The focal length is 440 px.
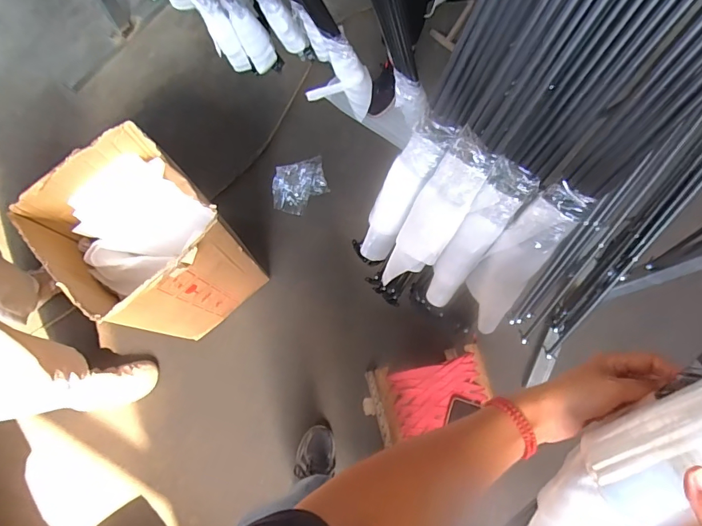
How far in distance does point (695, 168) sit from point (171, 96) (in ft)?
4.615

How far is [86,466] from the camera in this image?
3.818 ft

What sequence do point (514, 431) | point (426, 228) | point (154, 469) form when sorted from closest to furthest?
point (514, 431)
point (426, 228)
point (154, 469)

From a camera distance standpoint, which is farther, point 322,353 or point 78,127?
point 78,127

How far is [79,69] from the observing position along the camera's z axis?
55.34 inches

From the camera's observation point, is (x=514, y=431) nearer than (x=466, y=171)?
Yes

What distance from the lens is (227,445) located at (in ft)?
3.998

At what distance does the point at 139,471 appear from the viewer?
1.179 m

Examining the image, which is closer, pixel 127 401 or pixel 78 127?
pixel 127 401

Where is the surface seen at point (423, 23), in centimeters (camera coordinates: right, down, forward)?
(19.5, -64.0, 116.7)

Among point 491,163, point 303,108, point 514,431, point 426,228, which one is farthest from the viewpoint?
point 303,108

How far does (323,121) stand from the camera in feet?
4.582

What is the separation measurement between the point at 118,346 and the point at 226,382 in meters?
0.335

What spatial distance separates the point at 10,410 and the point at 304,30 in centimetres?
99.8

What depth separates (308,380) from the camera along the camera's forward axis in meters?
1.265

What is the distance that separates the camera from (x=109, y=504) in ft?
3.807

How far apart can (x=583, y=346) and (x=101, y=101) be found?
73.52 inches

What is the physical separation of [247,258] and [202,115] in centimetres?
69.5

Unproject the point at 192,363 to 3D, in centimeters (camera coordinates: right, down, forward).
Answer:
(-45.5, 28.9, 125.7)

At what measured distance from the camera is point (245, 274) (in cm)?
113.3

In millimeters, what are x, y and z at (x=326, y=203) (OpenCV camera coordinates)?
(-79, -190, 1391)

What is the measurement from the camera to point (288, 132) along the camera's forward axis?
142.5cm

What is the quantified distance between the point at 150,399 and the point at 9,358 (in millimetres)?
480
